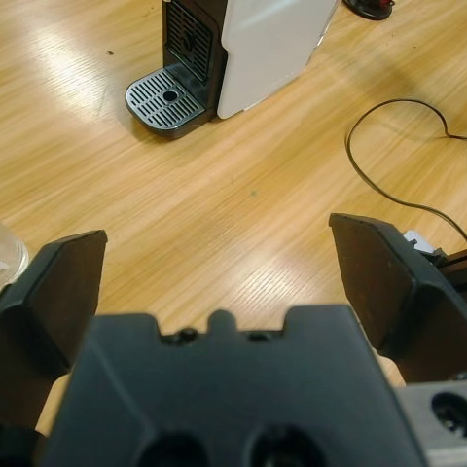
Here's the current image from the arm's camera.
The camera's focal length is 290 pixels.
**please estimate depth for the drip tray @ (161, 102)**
35.5 cm

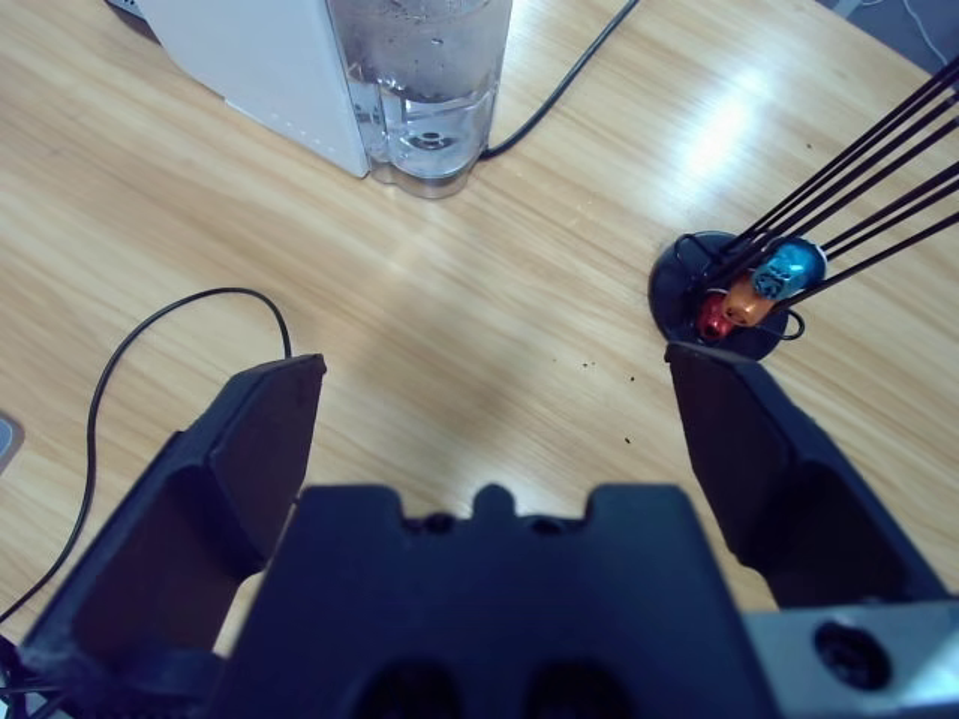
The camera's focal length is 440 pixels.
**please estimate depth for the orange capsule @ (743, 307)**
27.7 cm

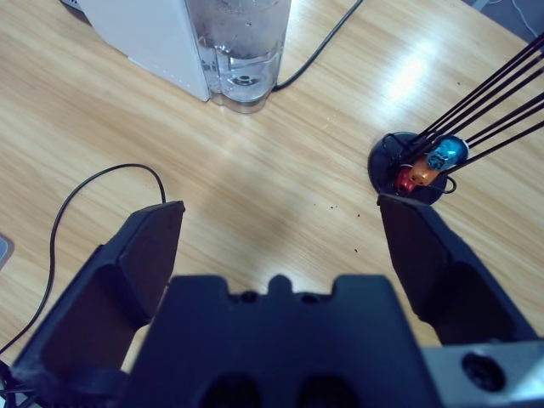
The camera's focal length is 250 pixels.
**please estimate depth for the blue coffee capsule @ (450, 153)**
24.3 cm

